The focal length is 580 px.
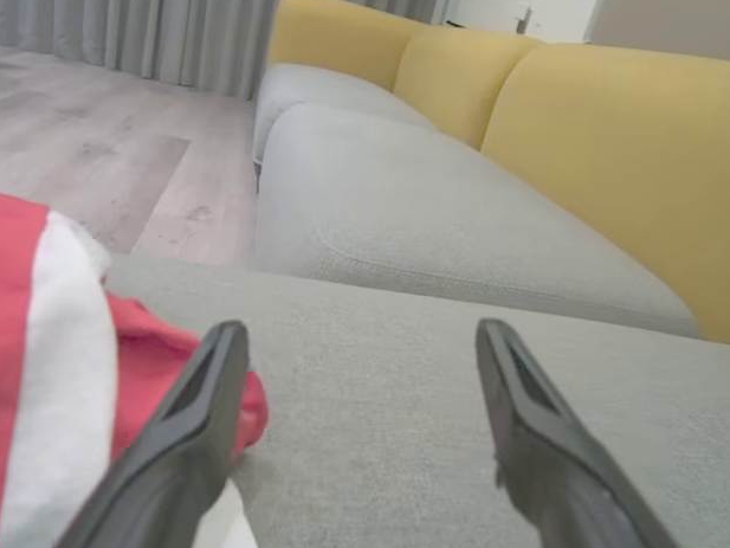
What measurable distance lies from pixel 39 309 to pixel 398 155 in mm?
925

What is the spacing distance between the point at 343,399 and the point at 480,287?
0.410m

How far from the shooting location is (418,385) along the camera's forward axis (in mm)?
331

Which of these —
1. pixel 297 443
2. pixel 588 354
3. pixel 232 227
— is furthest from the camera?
pixel 232 227

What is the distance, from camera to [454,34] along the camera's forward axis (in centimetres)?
217.7

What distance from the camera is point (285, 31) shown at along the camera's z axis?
2.681 m

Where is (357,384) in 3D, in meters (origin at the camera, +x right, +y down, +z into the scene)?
(-0.004, 0.061, 0.316)

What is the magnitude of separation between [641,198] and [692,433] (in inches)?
28.73

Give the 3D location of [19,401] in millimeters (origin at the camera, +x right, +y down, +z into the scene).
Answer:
(-99, 36, 161)

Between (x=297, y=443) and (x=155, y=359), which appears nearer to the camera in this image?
(x=155, y=359)

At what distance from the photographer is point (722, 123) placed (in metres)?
0.876

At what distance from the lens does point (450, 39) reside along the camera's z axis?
2157 millimetres

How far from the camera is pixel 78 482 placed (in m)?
0.156

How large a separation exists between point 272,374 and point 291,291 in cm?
12.4

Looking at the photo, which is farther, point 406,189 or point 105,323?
point 406,189

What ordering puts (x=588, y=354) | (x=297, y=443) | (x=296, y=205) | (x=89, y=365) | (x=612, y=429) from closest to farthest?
1. (x=89, y=365)
2. (x=297, y=443)
3. (x=612, y=429)
4. (x=588, y=354)
5. (x=296, y=205)

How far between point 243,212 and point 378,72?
1.370 meters

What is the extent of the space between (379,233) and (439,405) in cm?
39.2

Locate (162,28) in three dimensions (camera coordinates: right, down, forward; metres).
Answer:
(-1.150, -1.392, 3.295)

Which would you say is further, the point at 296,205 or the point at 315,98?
the point at 315,98

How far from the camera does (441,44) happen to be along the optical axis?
221.4 centimetres

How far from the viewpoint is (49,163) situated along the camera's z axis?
5.340ft

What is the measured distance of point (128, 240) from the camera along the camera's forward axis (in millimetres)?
1298
